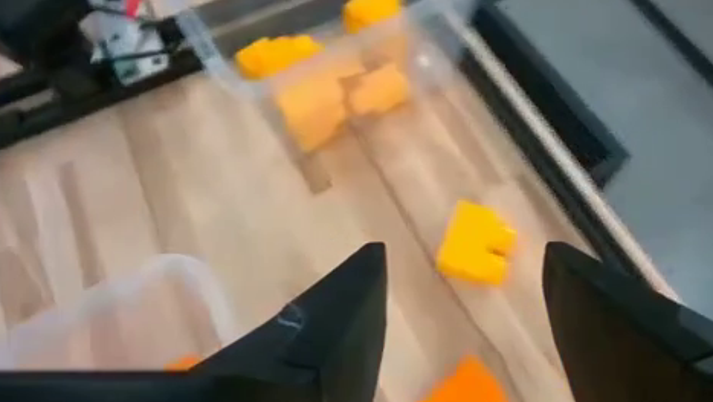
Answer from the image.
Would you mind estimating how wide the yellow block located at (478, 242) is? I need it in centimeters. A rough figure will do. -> 6 centimeters wide.
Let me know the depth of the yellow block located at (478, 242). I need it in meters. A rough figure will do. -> Approximately 0.44 meters.
